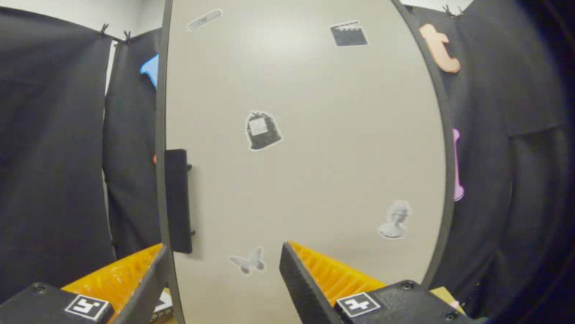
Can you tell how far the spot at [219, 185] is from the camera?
26.2 cm

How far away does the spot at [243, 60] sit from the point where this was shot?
25.6 cm

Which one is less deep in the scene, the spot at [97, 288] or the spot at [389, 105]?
the spot at [97, 288]

